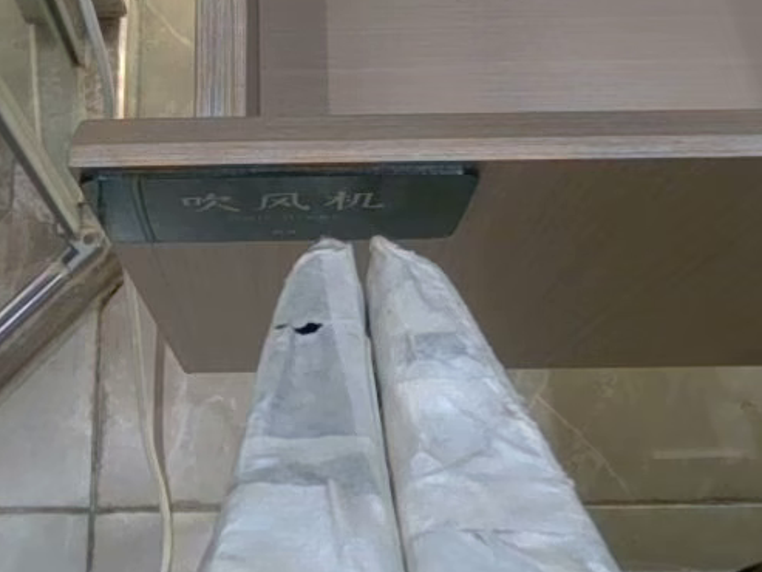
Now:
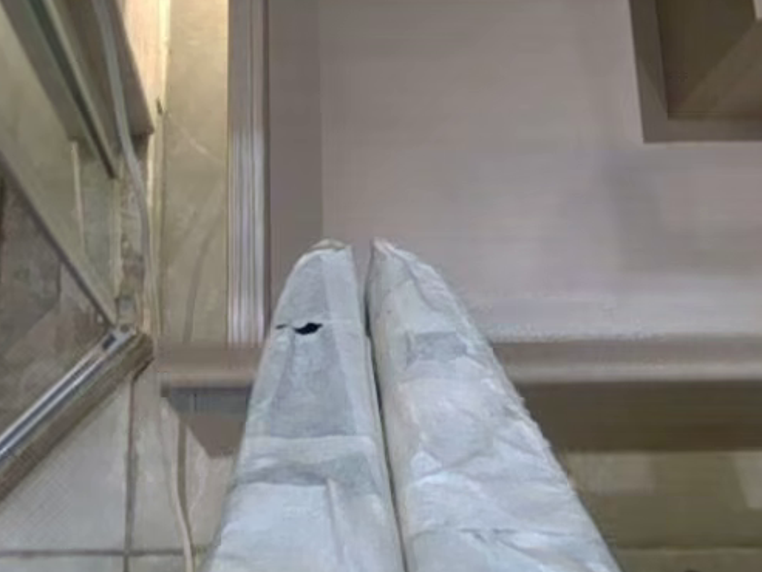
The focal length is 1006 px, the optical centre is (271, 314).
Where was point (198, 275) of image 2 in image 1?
hidden
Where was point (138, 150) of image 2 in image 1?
[107, 35]
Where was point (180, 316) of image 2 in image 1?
hidden
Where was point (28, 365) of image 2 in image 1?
out of view
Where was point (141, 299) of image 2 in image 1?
hidden
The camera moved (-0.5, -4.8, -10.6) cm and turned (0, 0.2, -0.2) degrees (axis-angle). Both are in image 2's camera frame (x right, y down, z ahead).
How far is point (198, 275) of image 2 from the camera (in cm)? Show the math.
In image 1: hidden, so can't triangulate
Depth ~ 67.6 cm
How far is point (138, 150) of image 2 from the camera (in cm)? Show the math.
In image 1: (107, 35)
Lens distortion: small
Corrected for the turn = (107, 35) rotated by (0, -0.2, 0.2) degrees = (104, 34)
Parallax in y = 34 - 150 = -116 px
Pixels from centre = 34 - 314 = -280 px
Depth = (focal length * move down - pixels from centre * move ahead) / parallax = (1006 * (-4.8) - (-280) * (-10.6)) / (-116) = (-4828.8 - 2968) / (-116) = -7796.8 / (-116) = 67.2 cm
